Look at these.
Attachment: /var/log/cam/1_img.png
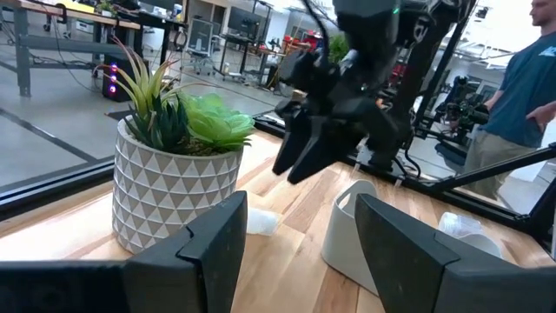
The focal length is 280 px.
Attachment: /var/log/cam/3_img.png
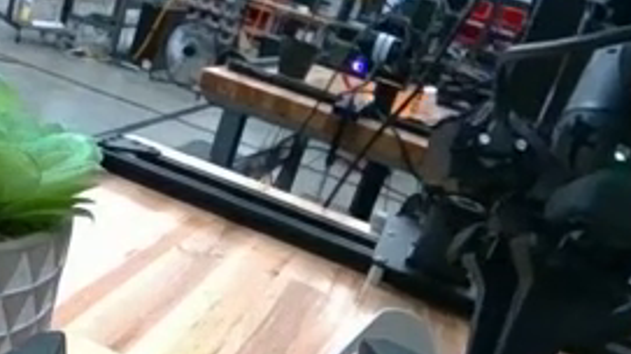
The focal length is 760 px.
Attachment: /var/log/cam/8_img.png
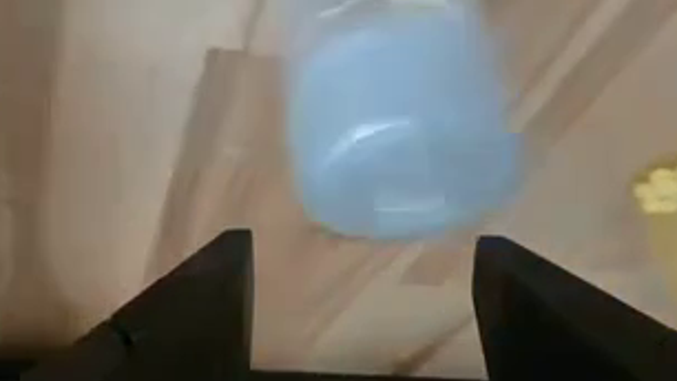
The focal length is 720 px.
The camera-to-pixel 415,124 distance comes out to ten centimetres.
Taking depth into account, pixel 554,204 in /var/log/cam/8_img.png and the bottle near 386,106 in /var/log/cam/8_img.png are fourteen centimetres apart.
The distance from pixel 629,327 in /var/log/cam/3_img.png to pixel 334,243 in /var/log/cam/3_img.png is twenty-seven centimetres.
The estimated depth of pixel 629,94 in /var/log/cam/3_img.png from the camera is forty-two centimetres.
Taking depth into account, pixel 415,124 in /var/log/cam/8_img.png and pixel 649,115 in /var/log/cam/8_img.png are twelve centimetres apart.
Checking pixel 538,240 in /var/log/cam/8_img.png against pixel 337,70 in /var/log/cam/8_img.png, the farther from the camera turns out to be pixel 538,240 in /var/log/cam/8_img.png.
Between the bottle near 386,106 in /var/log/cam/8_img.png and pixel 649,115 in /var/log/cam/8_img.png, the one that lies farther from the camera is pixel 649,115 in /var/log/cam/8_img.png.
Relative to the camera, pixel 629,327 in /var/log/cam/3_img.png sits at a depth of seventy-four centimetres.
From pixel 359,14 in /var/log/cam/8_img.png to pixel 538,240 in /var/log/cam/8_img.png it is fifteen centimetres.
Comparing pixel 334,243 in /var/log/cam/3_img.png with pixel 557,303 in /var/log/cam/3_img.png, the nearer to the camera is pixel 557,303 in /var/log/cam/3_img.png.
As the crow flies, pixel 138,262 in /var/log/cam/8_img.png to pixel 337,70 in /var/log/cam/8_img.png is fourteen centimetres.
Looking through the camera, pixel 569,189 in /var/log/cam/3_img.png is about thirty-eight centimetres away.
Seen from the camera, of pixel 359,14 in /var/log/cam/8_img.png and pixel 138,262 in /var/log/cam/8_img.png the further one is pixel 138,262 in /var/log/cam/8_img.png.
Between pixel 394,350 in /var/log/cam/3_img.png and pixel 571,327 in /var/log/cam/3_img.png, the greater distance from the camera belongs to pixel 571,327 in /var/log/cam/3_img.png.
